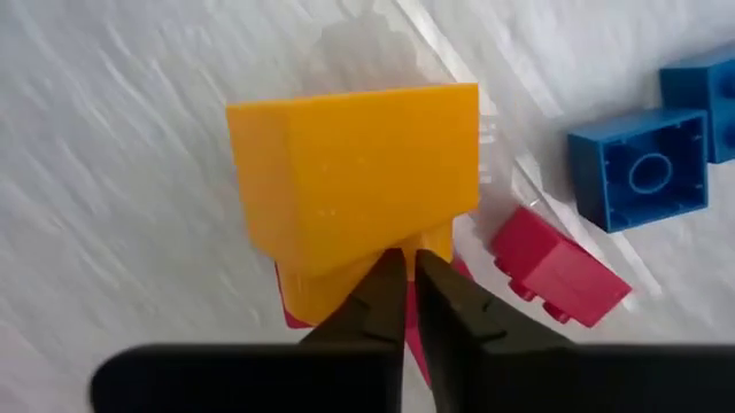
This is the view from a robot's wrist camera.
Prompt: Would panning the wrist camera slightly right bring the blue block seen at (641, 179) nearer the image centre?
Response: Yes.

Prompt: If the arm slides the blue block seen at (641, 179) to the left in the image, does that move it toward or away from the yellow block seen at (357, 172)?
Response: Toward.

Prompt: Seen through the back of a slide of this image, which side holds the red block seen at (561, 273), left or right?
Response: Left.

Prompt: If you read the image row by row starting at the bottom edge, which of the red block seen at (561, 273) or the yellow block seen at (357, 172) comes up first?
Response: The red block.

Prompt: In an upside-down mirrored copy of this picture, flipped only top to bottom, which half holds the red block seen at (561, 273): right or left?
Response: Right.

